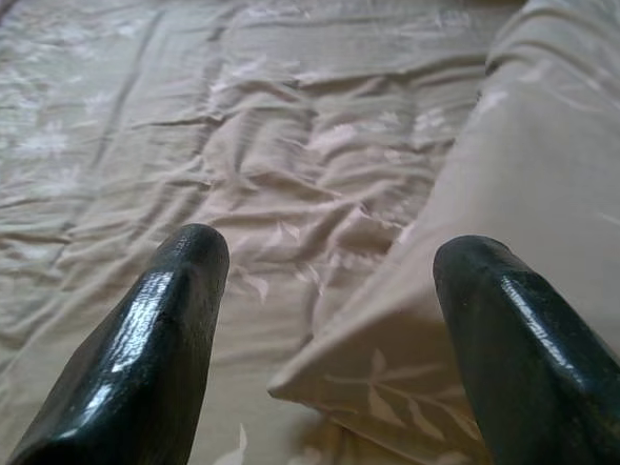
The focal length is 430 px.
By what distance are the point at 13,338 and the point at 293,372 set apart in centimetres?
29.0

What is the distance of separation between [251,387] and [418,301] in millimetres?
166

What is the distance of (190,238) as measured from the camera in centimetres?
9.0

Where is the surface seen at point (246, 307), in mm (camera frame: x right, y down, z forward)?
(-63, 74, 413)

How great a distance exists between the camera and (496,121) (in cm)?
41.6

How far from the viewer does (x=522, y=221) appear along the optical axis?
0.315 m

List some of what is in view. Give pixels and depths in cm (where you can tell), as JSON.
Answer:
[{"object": "wrinkly bed sheet", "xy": [227, 156], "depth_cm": 55.7}, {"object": "beige pillow", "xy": [511, 241]}]

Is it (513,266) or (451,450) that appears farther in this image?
(451,450)

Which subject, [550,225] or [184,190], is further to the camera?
[184,190]

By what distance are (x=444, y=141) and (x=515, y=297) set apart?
51.9 cm

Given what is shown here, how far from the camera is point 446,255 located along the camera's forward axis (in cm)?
10.0

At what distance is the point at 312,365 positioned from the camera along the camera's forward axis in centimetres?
33.1

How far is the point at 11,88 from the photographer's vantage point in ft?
2.303

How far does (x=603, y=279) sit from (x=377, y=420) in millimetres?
186

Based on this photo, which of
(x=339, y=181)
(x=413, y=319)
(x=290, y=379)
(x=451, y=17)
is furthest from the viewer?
(x=451, y=17)

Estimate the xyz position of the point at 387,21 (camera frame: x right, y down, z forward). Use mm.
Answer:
(137, -375, 741)

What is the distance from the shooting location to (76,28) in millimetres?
820

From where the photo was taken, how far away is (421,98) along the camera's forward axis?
61.2 centimetres
